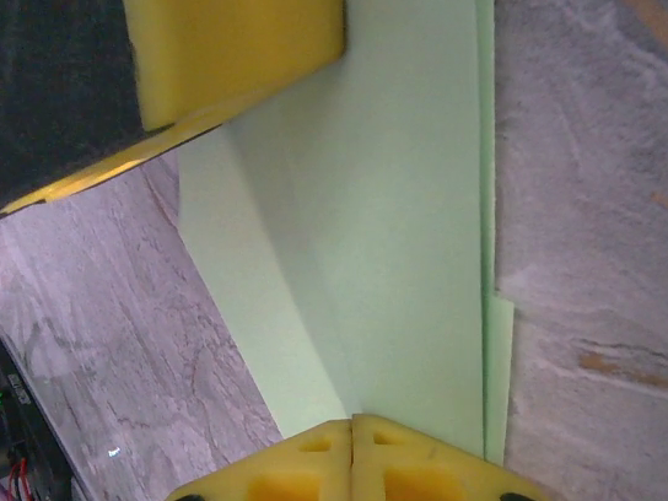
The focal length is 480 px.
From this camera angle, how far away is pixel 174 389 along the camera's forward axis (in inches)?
6.37

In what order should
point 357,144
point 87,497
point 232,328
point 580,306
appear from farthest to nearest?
1. point 87,497
2. point 232,328
3. point 357,144
4. point 580,306

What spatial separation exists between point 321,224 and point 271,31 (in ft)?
0.123

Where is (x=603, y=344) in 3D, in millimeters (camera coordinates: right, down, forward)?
(35, 12, 60)

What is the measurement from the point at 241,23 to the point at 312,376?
0.231 feet

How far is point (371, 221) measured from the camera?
0.086 m

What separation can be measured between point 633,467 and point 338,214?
0.061 metres

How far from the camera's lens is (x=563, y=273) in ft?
0.206

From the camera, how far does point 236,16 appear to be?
0.216 ft

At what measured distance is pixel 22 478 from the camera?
350 millimetres

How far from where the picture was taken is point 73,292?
0.767 ft

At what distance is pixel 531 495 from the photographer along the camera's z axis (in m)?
0.063

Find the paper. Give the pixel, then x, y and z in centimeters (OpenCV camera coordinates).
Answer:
(383, 236), at (0.9, -0.2, 8.4)

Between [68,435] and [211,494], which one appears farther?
[68,435]

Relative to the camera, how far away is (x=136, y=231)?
0.165m

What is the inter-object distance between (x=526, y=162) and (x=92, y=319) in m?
0.208

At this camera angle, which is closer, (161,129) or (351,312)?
(161,129)

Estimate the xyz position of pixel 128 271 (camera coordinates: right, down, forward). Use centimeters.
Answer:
(-7.5, 0.8, 17.7)
